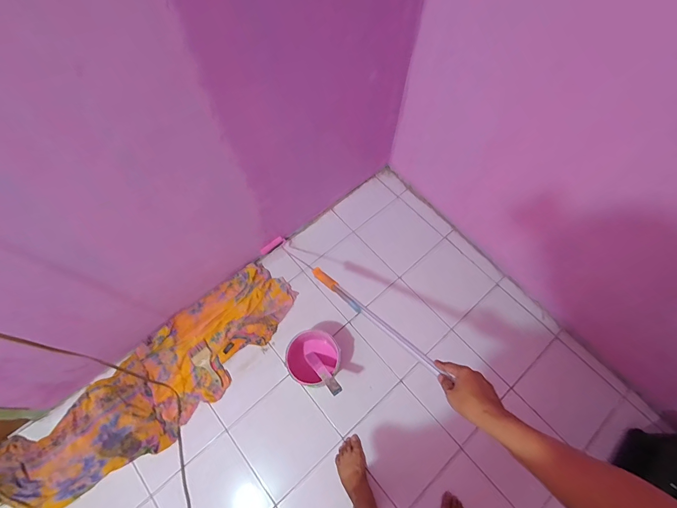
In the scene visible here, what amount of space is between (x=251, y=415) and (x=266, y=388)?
103 mm

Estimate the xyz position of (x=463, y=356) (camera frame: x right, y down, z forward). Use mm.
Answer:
(486, 397, 1326)

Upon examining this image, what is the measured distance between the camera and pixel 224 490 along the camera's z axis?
3.737 feet

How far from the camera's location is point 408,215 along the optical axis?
159.8cm

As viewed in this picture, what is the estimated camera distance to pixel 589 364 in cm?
130.3

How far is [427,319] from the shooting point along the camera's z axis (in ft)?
4.506

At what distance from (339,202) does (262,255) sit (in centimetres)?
43.9

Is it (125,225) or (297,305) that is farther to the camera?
(297,305)

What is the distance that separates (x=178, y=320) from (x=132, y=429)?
39.5 centimetres

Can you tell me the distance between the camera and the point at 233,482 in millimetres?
1155

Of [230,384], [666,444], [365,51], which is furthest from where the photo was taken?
[230,384]

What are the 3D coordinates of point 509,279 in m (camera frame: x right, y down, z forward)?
(0.717, 0.107, 1.435)

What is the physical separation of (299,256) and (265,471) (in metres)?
0.805

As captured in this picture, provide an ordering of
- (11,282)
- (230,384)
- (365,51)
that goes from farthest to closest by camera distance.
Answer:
(230,384), (365,51), (11,282)

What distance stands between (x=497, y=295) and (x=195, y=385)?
1.235m

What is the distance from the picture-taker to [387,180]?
1.668 meters

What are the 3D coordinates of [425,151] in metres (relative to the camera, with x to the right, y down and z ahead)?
(0.368, -0.434, 1.440)

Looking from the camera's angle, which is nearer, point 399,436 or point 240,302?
point 399,436

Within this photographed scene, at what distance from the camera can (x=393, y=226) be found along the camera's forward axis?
159.1 centimetres

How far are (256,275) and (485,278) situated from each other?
0.970 meters

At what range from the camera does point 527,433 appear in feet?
1.540

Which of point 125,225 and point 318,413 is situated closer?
point 125,225

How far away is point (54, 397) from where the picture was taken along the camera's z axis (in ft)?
3.812
